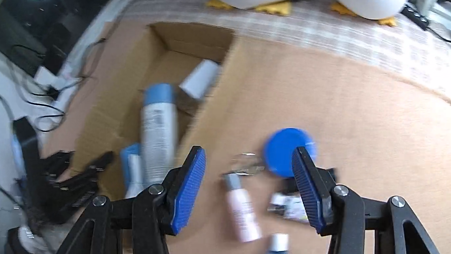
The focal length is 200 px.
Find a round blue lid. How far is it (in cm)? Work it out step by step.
Pixel: (279, 149)
Endpoints: (268, 168), (308, 134)
Size in pixels = √((308 − 268)² + (168 − 134)²) = 52 px
Actual size ≈ 5.1 cm
Distance from the camera = focal length × actual size / size in pixels = 200 × 5.1 / 52 = 19.6 cm
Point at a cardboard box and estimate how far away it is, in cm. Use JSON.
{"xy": [168, 50], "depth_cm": 30.5}
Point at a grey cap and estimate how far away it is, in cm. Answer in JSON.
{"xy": [233, 182], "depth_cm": 18.8}
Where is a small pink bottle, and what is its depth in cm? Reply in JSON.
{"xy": [247, 228], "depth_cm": 16.1}
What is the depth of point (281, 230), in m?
0.168
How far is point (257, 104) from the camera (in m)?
0.233
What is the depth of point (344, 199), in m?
0.066
